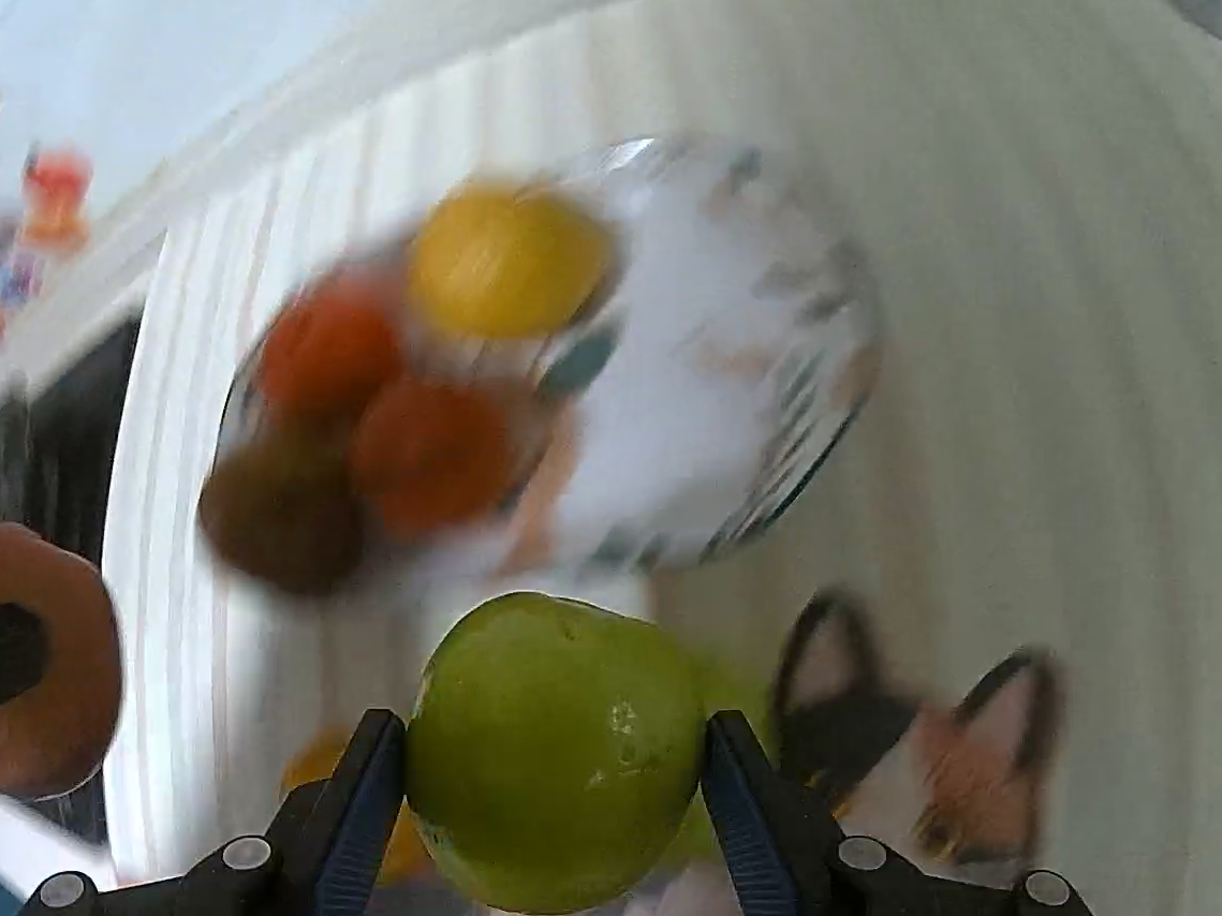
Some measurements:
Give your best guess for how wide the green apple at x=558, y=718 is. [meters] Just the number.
0.049

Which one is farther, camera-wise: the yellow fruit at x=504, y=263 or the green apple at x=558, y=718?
yellow fruit

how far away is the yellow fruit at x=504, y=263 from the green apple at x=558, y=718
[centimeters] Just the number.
14.1

